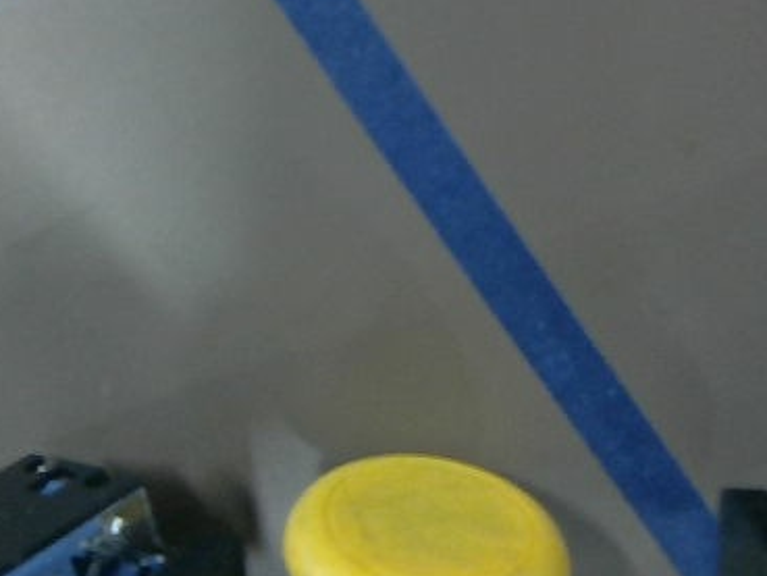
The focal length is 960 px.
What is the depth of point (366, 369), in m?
0.15
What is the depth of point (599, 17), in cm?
14.0
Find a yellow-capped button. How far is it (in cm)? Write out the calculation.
Pixel: (422, 554)
Edge pixels: (285, 554), (566, 554)
Size in pixels = 566 - 285 = 281 px
True size ~ 3.9 cm
Depth = focal length * true size / size in pixels = 960 * 3.9 / 281 = 13.3 cm
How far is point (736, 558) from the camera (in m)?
0.14
